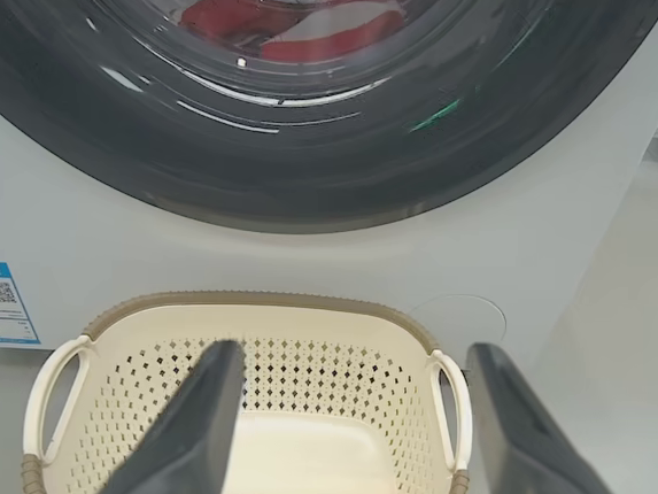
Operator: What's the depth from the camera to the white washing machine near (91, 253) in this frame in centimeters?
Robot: 48.5 centimeters
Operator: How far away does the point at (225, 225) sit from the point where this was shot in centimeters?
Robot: 42.5 centimeters
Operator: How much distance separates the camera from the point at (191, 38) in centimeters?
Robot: 40.9 centimeters
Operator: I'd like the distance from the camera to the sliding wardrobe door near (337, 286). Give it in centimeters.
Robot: can't see any sliding wardrobe door
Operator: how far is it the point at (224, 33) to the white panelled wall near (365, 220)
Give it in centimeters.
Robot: can't see any white panelled wall
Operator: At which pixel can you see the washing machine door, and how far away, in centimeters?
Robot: (147, 140), 38.3 centimeters
